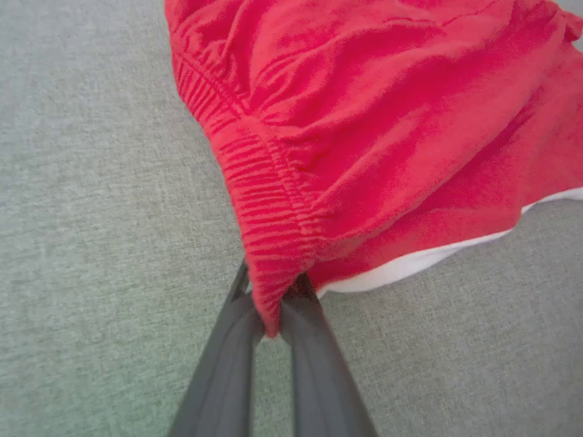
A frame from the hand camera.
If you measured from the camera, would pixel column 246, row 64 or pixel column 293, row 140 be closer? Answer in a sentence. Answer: For pixel column 246, row 64 versus pixel column 293, row 140, closer to the camera is pixel column 293, row 140.
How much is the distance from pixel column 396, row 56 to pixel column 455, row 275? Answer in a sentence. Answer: The Euclidean distance from pixel column 396, row 56 to pixel column 455, row 275 measures 11.3 cm.
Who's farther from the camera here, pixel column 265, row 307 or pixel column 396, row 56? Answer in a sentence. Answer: In this photo, of pixel column 265, row 307 and pixel column 396, row 56, the more distant one is pixel column 396, row 56.
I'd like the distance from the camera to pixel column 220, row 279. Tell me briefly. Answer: The camera depth at pixel column 220, row 279 is 12.1 cm.
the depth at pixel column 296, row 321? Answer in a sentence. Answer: From the viewpoint of this photo, pixel column 296, row 321 is 7.4 cm away.
